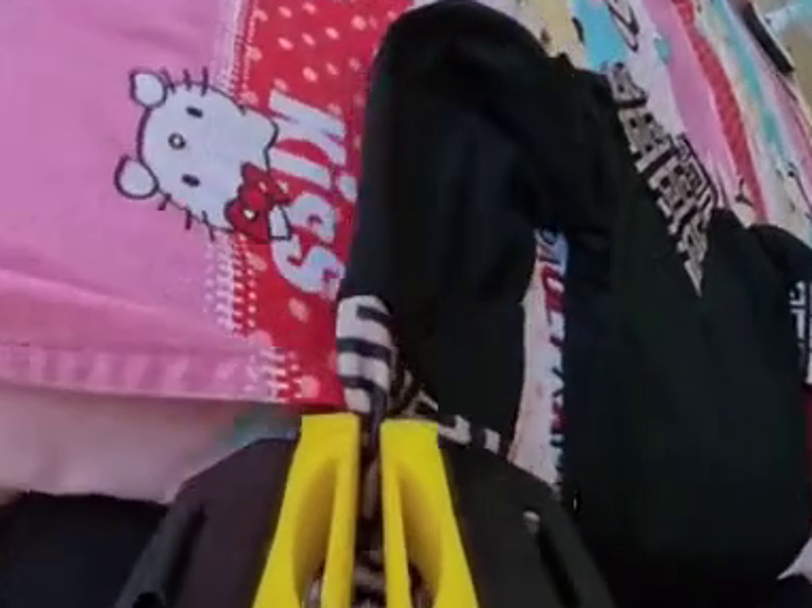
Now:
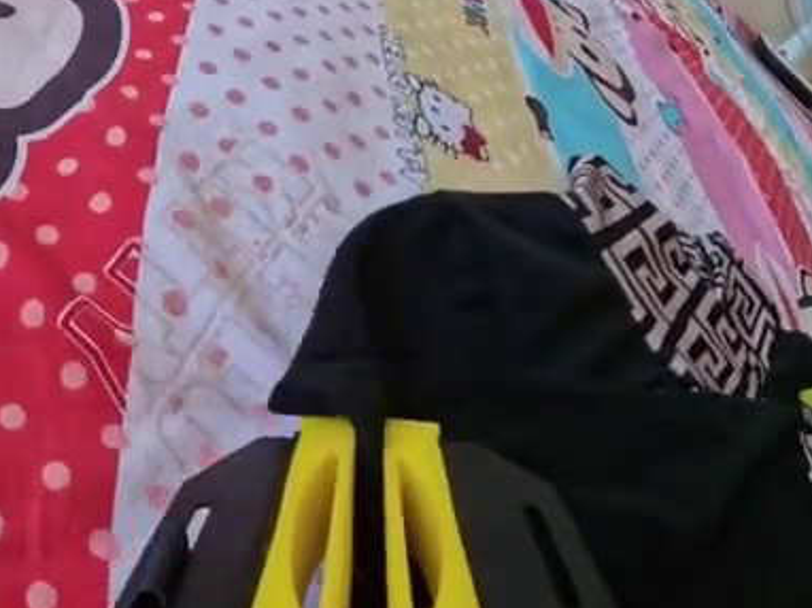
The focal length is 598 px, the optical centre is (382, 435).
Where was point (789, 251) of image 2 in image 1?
[735, 167]
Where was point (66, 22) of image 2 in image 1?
out of view
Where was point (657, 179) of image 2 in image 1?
[646, 90]
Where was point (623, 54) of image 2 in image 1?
out of view
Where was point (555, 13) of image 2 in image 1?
out of view
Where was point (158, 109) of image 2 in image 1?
out of view
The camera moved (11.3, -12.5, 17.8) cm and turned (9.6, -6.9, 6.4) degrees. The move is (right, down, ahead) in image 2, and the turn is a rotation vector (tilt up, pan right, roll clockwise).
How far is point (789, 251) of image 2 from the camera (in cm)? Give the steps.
Match in image 1: (735, 167)
Lens distortion: too large to triangulate
Depth ≈ 51.4 cm
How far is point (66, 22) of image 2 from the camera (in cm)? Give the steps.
Match in image 1: out of view, so can't triangulate
Depth ≈ 20.4 cm
